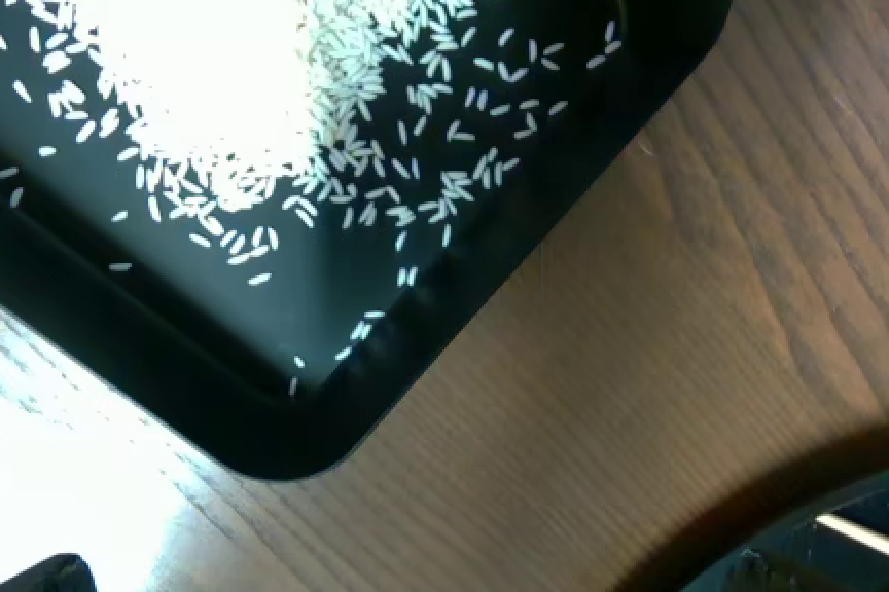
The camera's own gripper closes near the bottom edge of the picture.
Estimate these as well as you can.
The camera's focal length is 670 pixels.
Laterally, the shallow black tray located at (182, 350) lies away from the gripper tips by 69 mm left.
The approach-axis offset between the TCP and the shallow black tray is 110 mm.
